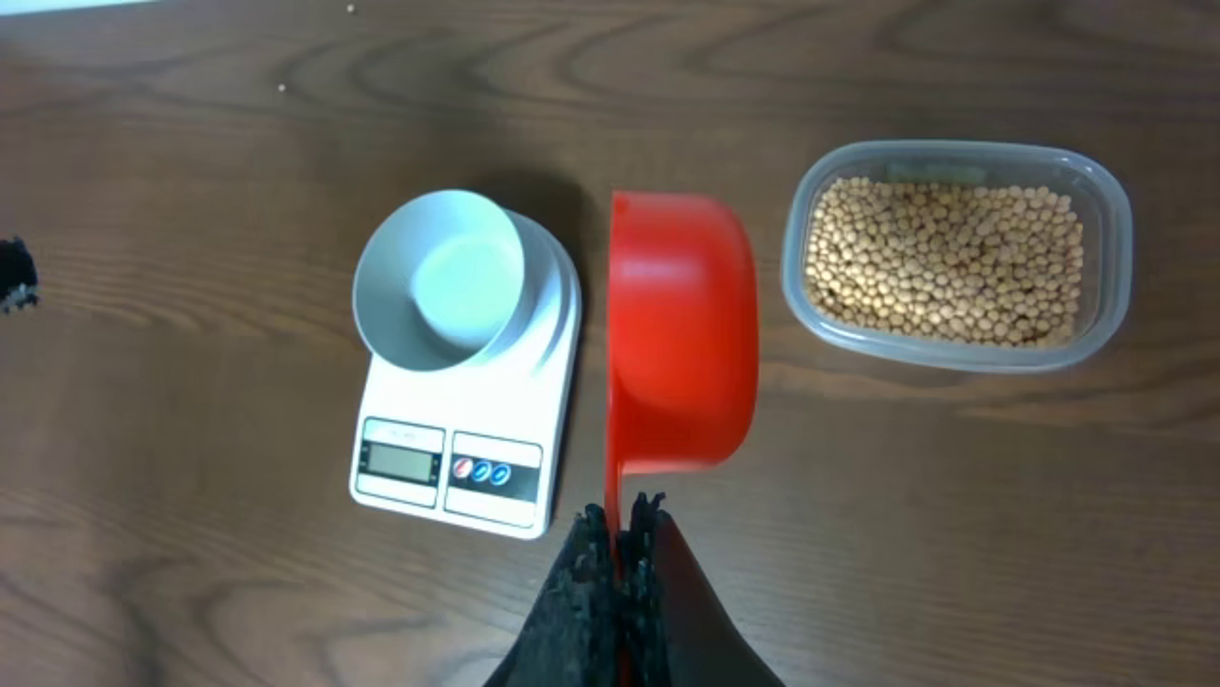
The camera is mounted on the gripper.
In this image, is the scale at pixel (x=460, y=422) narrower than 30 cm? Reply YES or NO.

YES

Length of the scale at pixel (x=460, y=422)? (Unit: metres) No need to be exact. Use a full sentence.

The longest visible dimension of the scale at pixel (x=460, y=422) is 0.22 m.

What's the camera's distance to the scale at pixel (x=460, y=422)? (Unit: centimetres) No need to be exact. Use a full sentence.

From where the picture was taken, the scale at pixel (x=460, y=422) is about 42 cm away.

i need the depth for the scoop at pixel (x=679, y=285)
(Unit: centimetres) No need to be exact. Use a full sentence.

Measured from the camera, the scoop at pixel (x=679, y=285) is 10 cm away.

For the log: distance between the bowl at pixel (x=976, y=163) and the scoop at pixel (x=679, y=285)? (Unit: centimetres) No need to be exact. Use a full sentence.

The straight-line distance between the bowl at pixel (x=976, y=163) and the scoop at pixel (x=679, y=285) is 31 cm.

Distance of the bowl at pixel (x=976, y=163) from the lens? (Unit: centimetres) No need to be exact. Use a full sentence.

Relative to the camera, the bowl at pixel (x=976, y=163) sits at a depth of 33 cm.

